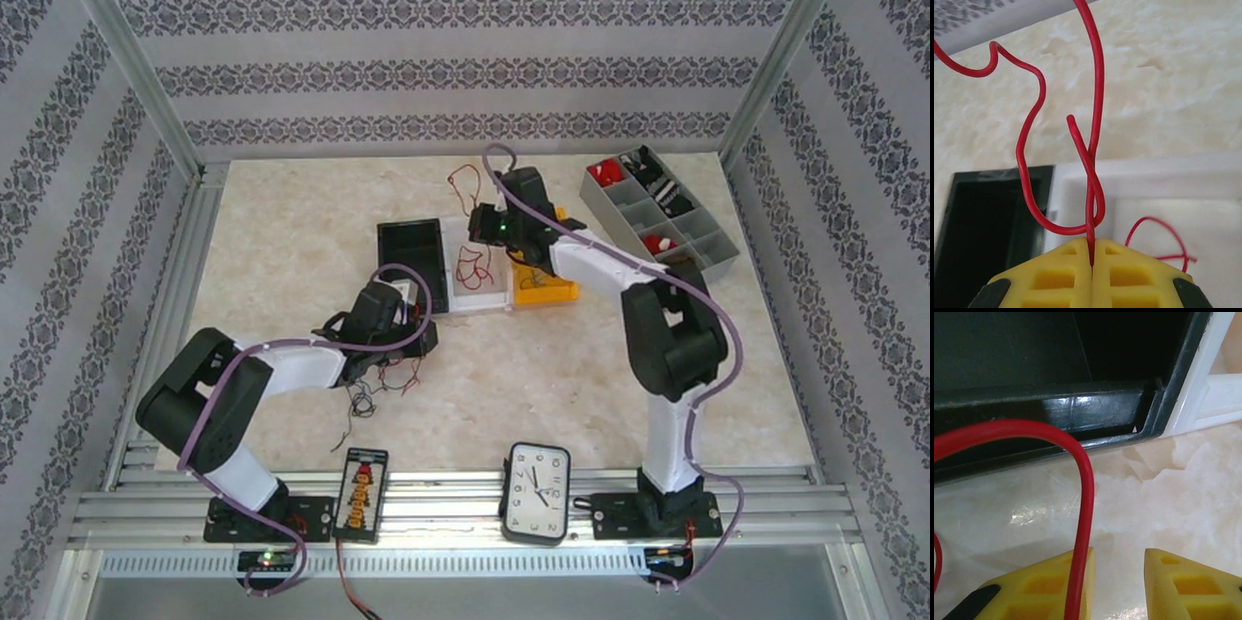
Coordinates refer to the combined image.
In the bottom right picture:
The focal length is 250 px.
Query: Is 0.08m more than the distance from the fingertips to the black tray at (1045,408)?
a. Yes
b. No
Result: a.
